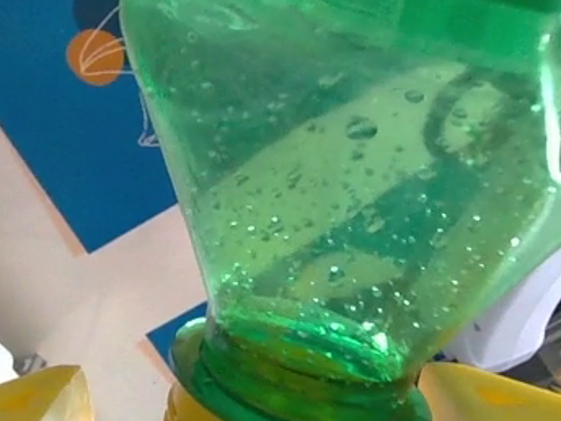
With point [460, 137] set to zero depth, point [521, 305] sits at 30 cm.
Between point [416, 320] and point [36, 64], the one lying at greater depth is point [36, 64].
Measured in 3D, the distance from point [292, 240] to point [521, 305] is 33 cm.
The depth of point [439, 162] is 6 cm.
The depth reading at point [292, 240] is 7 cm.
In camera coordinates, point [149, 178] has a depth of 73 cm.
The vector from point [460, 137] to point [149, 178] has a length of 69 cm.
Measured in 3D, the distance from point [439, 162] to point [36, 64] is 68 cm.
